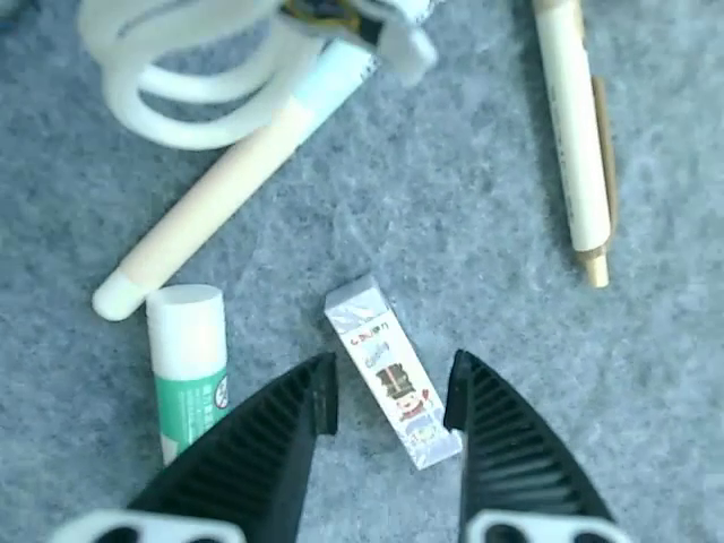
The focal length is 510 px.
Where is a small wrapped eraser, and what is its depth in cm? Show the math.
Position in the image: (395, 388)
Edges: (344, 287), (442, 459)
Size in pixels = √((442 − 344)² + (459 − 287)²) = 198 px
True size ≈ 6.1 cm
Distance from the camera = focal length × true size ÷ size in pixels = 510 × 6.1 ÷ 198 = 15.7 cm
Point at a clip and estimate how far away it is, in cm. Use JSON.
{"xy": [604, 147], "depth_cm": 14.2}
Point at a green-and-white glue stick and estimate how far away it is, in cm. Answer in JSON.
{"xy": [187, 360], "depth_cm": 13.6}
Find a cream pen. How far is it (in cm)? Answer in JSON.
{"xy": [216, 198], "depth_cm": 13.3}
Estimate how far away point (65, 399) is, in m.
0.156
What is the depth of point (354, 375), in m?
0.161
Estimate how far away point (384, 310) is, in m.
0.140
